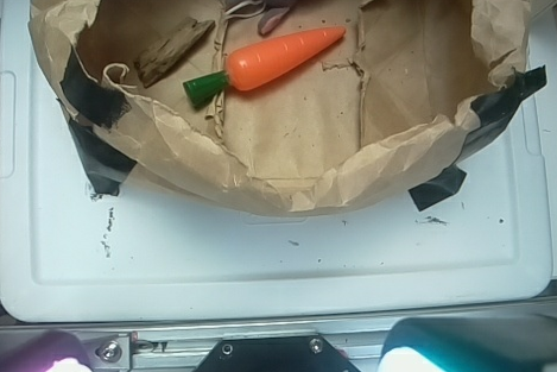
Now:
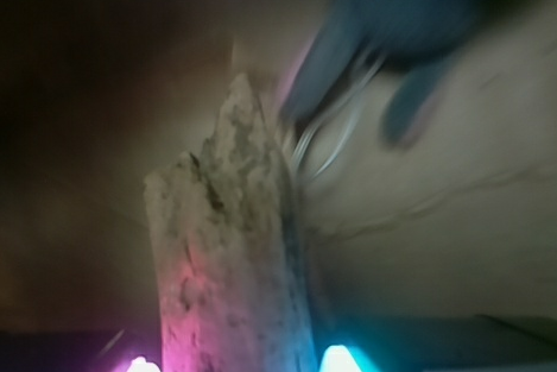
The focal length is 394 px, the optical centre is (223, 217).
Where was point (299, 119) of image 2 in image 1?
[227, 13]
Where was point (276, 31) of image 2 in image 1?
out of view
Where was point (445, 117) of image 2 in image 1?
[281, 29]
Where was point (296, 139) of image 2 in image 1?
[223, 21]
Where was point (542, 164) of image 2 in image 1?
[311, 56]
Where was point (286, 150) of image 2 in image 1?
[219, 23]
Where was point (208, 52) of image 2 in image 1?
out of view
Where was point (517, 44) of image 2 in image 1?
[314, 12]
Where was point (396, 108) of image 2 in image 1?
[263, 21]
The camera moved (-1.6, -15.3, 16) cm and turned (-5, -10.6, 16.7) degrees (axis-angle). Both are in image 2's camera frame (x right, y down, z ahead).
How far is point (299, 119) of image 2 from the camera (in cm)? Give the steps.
Same point in image 1: (227, 13)
Lens distortion: small
Corrected for the turn = (227, 13) rotated by (5, 10.6, -16.7) degrees = (234, -36)
Disparity in y = -36 - 119 = -155 px
Pixels from centre = -36 - 217 = -253 px
Depth = (focal length × move down - pixels from centre × move ahead) / disparity = (394 × (-15.3) - (-253) × 16) / (-155) = (-6028.2 - (-4048)) / (-155) = -1980.2 / (-155) = 12.8 cm
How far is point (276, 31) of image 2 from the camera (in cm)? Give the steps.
Same point in image 1: out of view, so can't triangulate
Depth ≈ 11.9 cm
